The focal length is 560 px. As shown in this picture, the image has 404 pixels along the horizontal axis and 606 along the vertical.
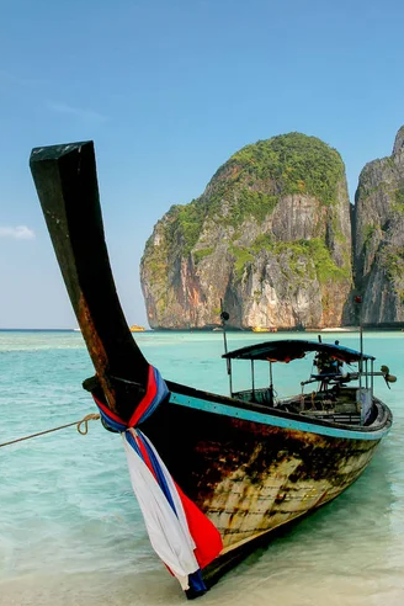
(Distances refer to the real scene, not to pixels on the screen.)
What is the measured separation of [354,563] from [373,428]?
228 centimetres

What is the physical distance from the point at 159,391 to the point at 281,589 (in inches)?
81.9

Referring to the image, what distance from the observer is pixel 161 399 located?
389 centimetres

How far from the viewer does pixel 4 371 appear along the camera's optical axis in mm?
26301

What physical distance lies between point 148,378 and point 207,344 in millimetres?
50573

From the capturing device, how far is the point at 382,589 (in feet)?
15.0

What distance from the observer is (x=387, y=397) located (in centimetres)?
1710

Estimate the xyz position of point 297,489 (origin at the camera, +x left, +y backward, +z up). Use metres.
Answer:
(-0.90, -5.23, -1.75)

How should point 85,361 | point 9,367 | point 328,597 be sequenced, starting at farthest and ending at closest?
1. point 85,361
2. point 9,367
3. point 328,597

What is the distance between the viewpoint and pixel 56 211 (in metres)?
3.17

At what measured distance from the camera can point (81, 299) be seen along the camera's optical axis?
3.50m

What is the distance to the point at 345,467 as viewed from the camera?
20.6ft

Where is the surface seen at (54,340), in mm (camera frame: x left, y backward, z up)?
(18398, -70197, -4715)

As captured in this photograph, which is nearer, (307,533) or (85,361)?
(307,533)

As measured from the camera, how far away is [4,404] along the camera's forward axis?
1604 centimetres

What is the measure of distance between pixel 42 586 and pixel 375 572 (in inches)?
114

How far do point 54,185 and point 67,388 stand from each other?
17795 mm

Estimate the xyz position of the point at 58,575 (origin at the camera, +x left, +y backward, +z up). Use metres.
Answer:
(1.30, -5.14, -2.47)

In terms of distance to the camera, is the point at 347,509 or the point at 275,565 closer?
the point at 275,565

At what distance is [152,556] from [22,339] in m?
75.9

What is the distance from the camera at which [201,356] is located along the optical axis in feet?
121

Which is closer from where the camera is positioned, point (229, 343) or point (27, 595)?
point (27, 595)

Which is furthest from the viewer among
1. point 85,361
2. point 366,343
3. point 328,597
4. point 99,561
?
point 366,343
